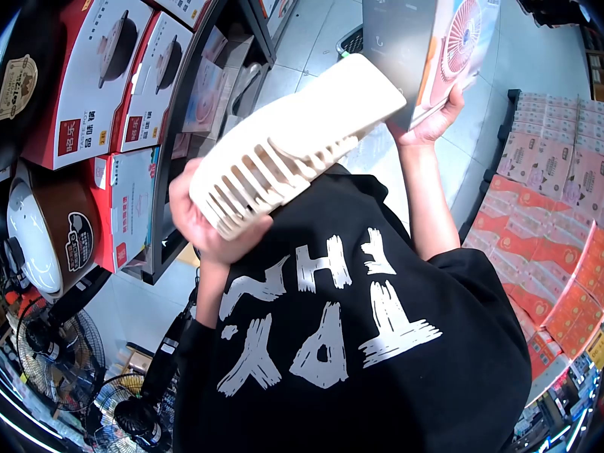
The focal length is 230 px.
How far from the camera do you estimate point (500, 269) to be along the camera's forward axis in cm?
94.5

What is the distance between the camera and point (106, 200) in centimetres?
28.0

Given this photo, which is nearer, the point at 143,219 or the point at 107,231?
the point at 107,231

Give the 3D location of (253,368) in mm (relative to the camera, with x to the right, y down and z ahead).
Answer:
(-44, 126, 176)

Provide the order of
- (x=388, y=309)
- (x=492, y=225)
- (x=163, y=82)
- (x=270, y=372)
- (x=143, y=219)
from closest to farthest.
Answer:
(x=270, y=372)
(x=388, y=309)
(x=163, y=82)
(x=143, y=219)
(x=492, y=225)

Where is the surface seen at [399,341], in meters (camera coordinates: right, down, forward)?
(0.081, 0.096, 0.164)

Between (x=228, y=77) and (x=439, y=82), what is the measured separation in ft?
2.260

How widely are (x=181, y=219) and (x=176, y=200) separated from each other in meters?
0.021

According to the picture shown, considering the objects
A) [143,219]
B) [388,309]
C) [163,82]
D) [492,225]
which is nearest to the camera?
[388,309]

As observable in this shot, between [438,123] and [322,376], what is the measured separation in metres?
0.318

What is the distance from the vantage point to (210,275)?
0.278 metres

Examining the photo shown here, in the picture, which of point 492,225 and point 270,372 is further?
point 492,225

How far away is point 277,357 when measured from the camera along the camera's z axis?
18.1cm

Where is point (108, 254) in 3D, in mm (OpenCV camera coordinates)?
(-355, 50, 315)

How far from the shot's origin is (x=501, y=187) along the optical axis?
1.090m

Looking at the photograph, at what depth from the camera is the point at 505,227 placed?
1004 mm

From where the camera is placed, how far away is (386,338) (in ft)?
0.557

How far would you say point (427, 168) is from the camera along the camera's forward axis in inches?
11.41

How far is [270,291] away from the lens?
0.255 metres

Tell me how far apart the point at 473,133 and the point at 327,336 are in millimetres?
1786

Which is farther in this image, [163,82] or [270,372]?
[163,82]

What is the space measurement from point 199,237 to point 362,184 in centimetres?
36.9

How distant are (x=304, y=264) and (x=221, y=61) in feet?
2.426
